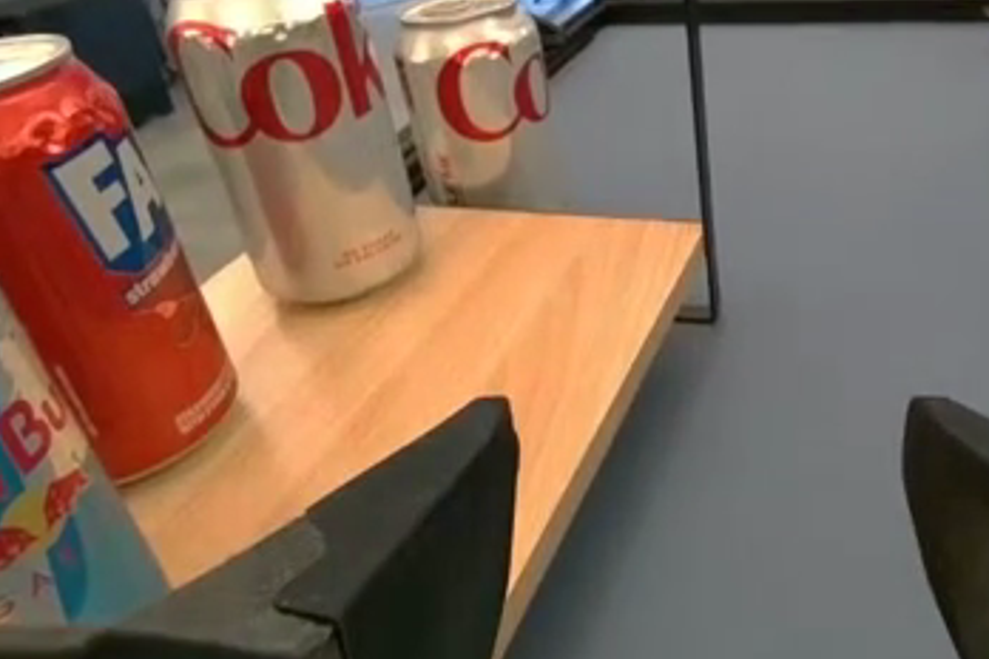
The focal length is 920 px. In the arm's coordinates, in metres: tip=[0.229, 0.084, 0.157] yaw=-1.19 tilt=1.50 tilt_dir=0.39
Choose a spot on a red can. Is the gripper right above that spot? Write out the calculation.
Red can: pixel (7, 115)
Spot straight below the gripper: below the picture
Offset right in the picture ≈ -0.163 m
Offset up in the picture ≈ 0.131 m
Picture right, in the arm's axes = (cos(yaw), sin(yaw)) = (cos(-1.19), sin(-1.19)) = (0.372, -0.928)
Picture up, in the arm's axes = (-sin(yaw), cos(yaw)) = (0.928, 0.372)
Move = offset right * picture right + offset up * picture up = -0.163 * (0.372, -0.928) + 0.131 * (0.928, 0.372) = (0.061, 0.200) m
Target = tip + move = (0.229, 0.084) + (0.061, 0.200) = (0.290, 0.284) m
Distance to move = sqrt(0.061^2 + 0.200^2) = 0.209 m
Lined up (within 0.02 m)? 0.209 >= 0.02, so no
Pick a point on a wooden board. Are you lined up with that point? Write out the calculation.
Wooden board: pixel (524, 319)
Spot straight below the gripper: below the picture
Offset right in the picture ≈ -0.058 m
Offset up in the picture ≈ 0.203 m
Picture right, in the arm's axes = (cos(yaw), sin(yaw)) = (cos(-1.19), sin(-1.19)) = (0.372, -0.928)
Picture up, in the arm's axes = (-sin(yaw), cos(yaw)) = (0.928, 0.372)
Move = offset right * picture right + offset up * picture up = -0.058 * (0.372, -0.928) + 0.203 * (0.928, 0.372) = (0.167, 0.129) m
Target = tip + move = (0.229, 0.084) + (0.167, 0.129) = (0.396, 0.213) m
Distance to move = sqrt(0.167^2 + 0.129^2) = 0.211 m
Lined up (within 0.02 m)? 0.211 >= 0.02, so no
